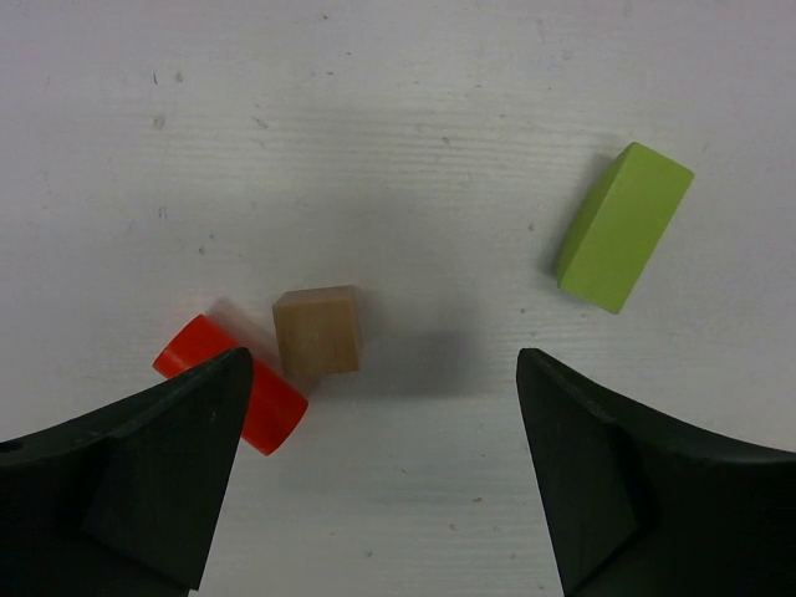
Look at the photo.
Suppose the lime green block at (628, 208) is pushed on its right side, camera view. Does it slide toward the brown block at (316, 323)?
yes
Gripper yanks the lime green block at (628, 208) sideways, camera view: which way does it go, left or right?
left
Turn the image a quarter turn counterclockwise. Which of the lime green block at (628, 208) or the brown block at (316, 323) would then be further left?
the lime green block
